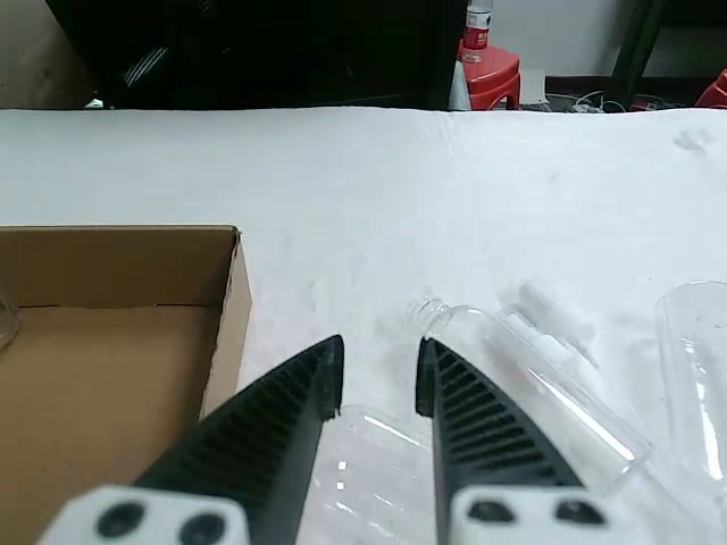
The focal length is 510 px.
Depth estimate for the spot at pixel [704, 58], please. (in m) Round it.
It's about 2.04 m away.
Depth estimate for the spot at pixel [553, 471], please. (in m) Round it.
It's about 0.09 m away.
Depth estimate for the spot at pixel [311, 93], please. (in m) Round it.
It's about 0.66 m away.
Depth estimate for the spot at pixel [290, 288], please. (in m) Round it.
It's about 0.29 m away.
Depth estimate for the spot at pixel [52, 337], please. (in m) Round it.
It's about 0.26 m away.
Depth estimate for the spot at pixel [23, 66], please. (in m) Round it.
It's about 1.20 m away.
